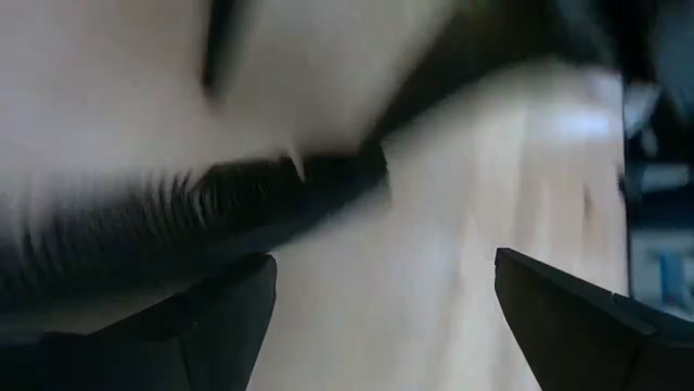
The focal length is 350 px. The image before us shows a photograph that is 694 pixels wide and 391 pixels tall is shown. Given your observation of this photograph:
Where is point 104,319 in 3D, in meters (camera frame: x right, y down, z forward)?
(-0.067, 0.033, 0.095)

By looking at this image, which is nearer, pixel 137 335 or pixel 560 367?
pixel 137 335

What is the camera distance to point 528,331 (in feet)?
0.29

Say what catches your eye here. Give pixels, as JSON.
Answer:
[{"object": "slim dark toothed stick", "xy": [217, 206]}]

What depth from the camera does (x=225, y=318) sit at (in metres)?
0.07

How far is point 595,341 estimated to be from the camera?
0.07 meters

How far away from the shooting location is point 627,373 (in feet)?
0.20

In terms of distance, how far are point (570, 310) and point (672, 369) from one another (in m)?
0.02

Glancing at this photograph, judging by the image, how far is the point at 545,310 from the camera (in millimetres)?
82

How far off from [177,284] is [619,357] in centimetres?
11.5

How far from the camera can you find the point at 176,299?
7.1 cm

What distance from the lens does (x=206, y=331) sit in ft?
0.22

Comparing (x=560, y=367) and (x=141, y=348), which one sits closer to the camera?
(x=141, y=348)

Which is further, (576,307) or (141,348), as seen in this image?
(576,307)

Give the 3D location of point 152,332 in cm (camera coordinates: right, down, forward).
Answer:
(-3.3, 2.2, 5.7)

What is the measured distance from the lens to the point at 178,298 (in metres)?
0.07

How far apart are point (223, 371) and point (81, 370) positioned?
39 mm
